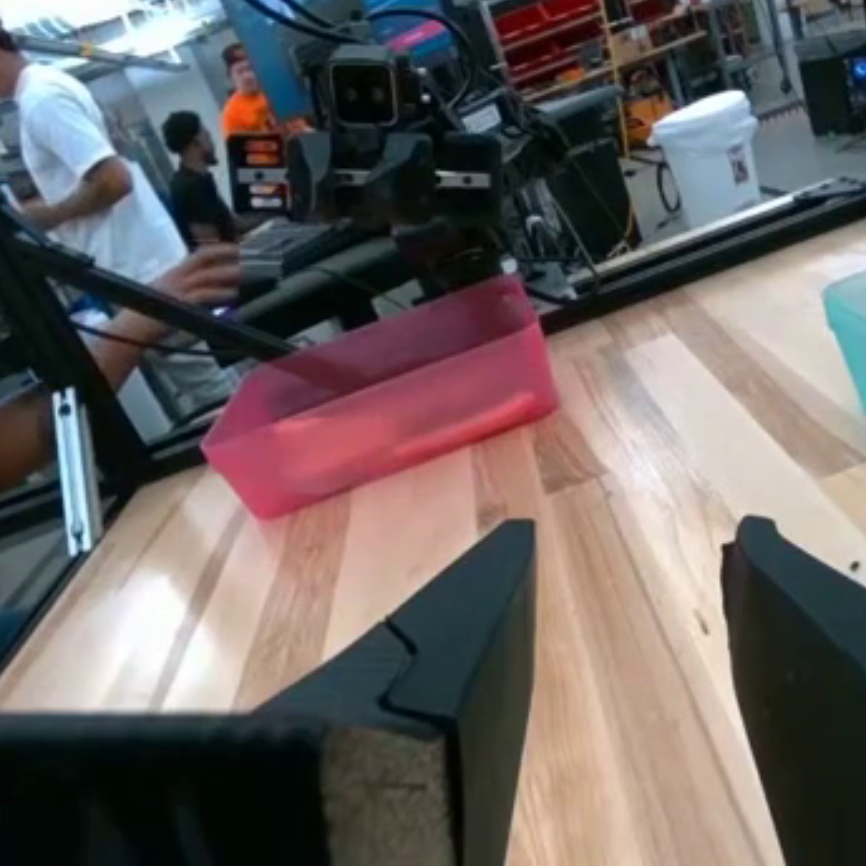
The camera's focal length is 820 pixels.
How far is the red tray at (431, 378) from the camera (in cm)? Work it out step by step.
Physical size ≈ 25.0 cm
Edge pixels: (210, 462), (543, 338)
Apparent size = sqrt((543 - 210)^2 + (462 - 338)^2) = 355 px
Distance = focal length * physical size / apparent size = 820 * 25.0 / 355 = 57.7 cm
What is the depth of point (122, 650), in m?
0.484
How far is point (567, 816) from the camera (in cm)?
27.7
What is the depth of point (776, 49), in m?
4.055
